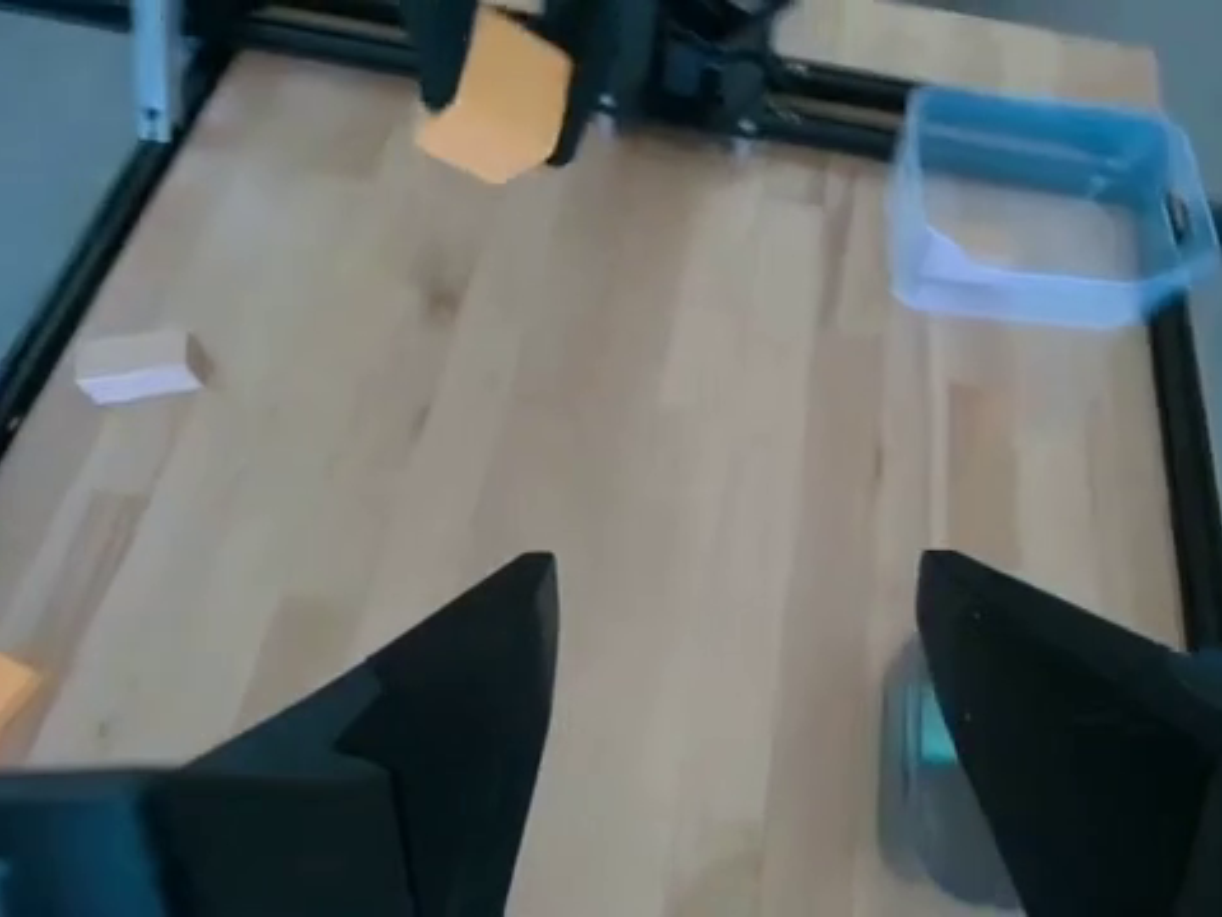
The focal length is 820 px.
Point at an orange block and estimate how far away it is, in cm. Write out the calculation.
Pixel: (492, 136)
Edges: (462, 81), (557, 129)
Span in the image = sqrt((557 - 462)**2 + (129 - 81)**2) = 106 px
Actual span ~ 2.7 cm
Distance = focal length * actual span / span in the image = 820 * 2.7 / 106 = 20.9 cm
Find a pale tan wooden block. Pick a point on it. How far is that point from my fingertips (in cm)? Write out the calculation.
Where the fingertips would meet: at (744, 597), depth ~ 10.9 cm
Pale tan wooden block: at (136, 368), depth ~ 49.2 cm
Ahead = object depth - fingertip depth = 49.2 - 10.9 = 38.3 cm
Right of the fingertips ~ -33.0 cm
Down from the fingertips ~ -7.3 cm
Total distance = sqrt(ahead**2 + right**2 + down**2) = sqrt(38.3**2 + (-33.0)**2 + (-7.3)**2) = 51.1 cm
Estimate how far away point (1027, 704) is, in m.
0.081
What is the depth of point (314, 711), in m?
0.064
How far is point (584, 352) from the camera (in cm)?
54.7
